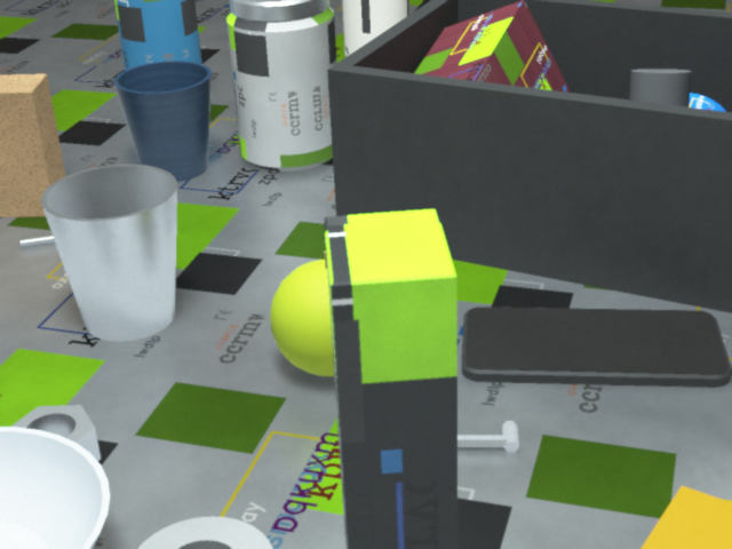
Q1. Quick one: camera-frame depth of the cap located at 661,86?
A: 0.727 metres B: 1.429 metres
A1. A

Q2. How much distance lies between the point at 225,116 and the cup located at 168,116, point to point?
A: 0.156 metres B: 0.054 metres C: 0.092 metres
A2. A

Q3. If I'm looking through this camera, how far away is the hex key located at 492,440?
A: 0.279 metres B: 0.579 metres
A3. B

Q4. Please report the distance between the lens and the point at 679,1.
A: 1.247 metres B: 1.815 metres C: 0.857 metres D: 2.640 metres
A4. A

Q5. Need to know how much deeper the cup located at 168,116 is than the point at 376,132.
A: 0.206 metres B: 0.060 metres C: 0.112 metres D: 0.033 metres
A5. C

